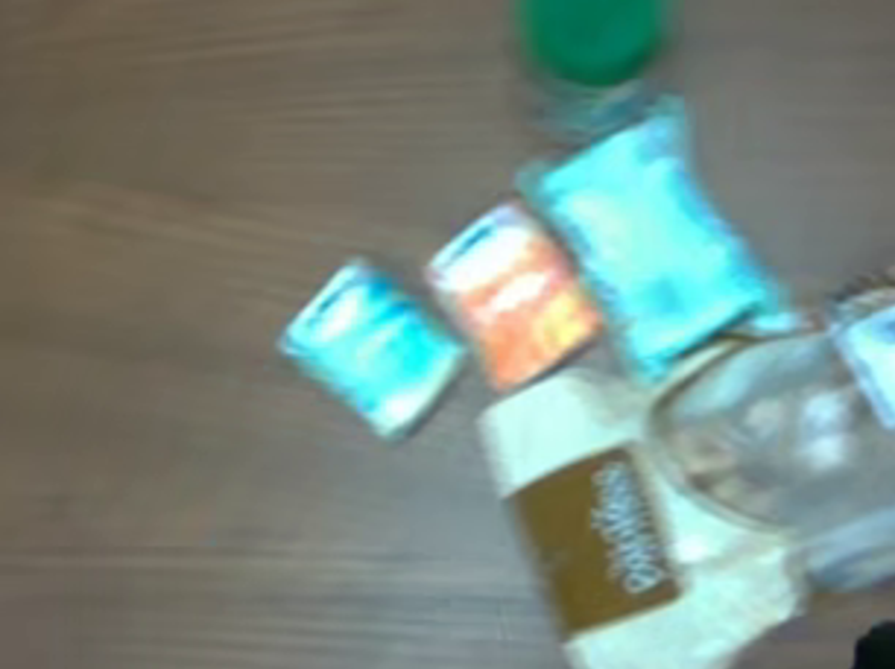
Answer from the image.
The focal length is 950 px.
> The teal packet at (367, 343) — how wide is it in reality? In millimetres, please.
75 millimetres.
